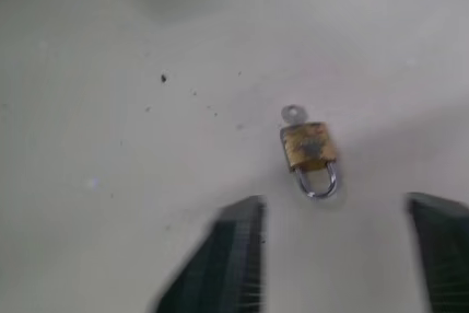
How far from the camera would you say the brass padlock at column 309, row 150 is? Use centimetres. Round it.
around 22 centimetres
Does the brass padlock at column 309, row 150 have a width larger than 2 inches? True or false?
false
